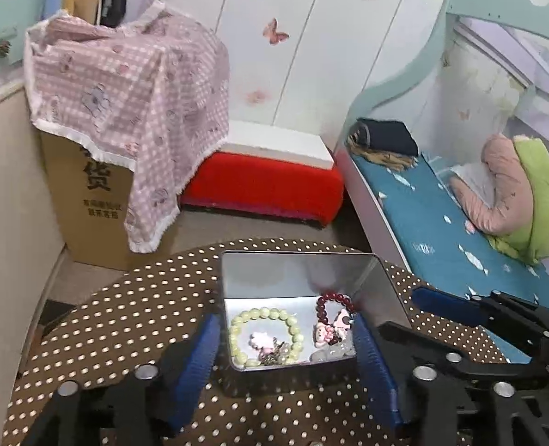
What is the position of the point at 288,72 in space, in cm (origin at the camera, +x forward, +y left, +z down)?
(130.8, -6.3, -76.3)

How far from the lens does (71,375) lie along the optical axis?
0.530 ft

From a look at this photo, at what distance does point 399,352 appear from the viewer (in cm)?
8.1

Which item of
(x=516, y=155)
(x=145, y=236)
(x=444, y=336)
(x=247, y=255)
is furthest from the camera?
(x=516, y=155)

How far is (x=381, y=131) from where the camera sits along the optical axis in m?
1.307

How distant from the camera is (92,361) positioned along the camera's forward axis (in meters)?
0.178

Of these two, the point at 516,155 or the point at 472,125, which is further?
the point at 472,125

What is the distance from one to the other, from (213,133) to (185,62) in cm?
47.3

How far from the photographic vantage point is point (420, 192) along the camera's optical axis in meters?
1.248

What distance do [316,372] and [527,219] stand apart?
55.00 inches

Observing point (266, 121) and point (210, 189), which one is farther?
point (266, 121)

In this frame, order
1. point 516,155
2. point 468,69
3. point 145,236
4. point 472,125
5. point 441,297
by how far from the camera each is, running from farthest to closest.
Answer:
1. point 472,125
2. point 468,69
3. point 516,155
4. point 145,236
5. point 441,297

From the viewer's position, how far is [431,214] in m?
1.114

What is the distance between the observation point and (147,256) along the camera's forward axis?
101.4 cm

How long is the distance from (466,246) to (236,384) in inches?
46.81

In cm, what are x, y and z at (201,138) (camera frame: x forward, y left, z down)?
(110.9, 29.7, -34.7)

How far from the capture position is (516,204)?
977 mm

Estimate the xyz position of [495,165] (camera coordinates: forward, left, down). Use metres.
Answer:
(1.130, -1.128, -0.324)

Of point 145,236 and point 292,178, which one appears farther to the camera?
point 292,178

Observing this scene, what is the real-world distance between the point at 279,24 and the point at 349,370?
1427 millimetres

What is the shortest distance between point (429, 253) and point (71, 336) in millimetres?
1016

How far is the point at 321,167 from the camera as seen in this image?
4.313 ft

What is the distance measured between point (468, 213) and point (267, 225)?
3.452 ft
